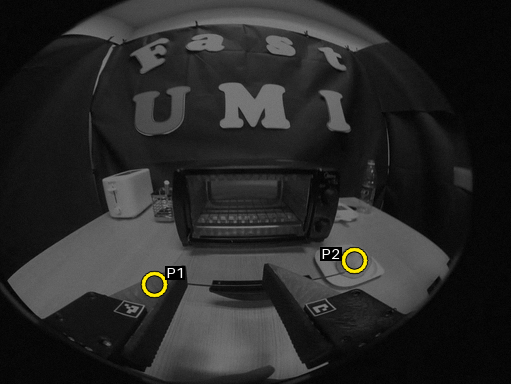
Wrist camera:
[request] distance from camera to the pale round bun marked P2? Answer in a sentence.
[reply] The estimated depth of the pale round bun marked P2 from the camera is 25.4 centimetres.
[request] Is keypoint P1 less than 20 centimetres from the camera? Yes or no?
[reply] Yes
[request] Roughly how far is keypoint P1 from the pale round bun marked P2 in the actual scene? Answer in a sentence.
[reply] The actual distance between keypoint P1 and the pale round bun marked P2 is close to 31.6 centimetres.
